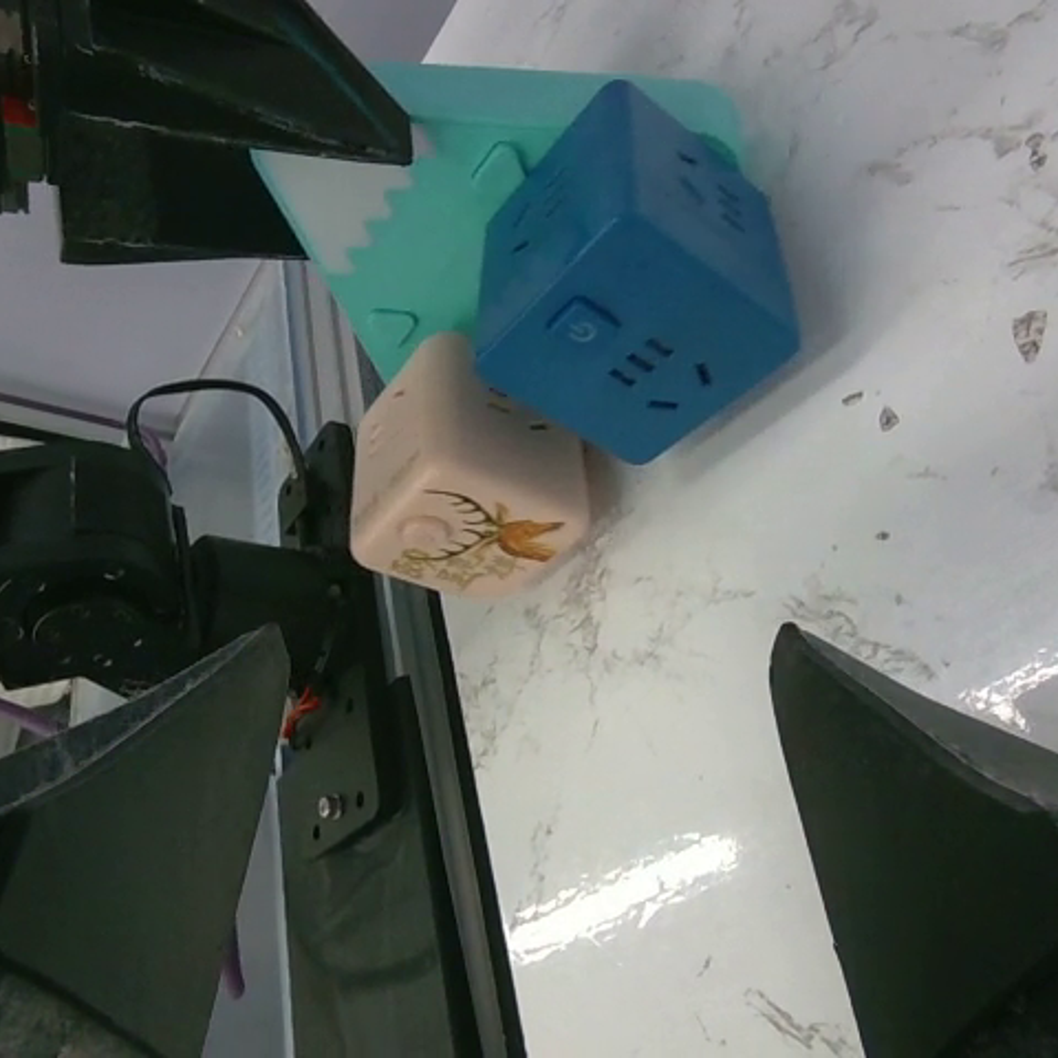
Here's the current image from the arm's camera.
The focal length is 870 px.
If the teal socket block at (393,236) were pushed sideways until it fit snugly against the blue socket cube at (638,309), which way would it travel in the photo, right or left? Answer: right
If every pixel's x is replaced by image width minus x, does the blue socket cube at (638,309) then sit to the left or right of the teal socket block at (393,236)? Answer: left
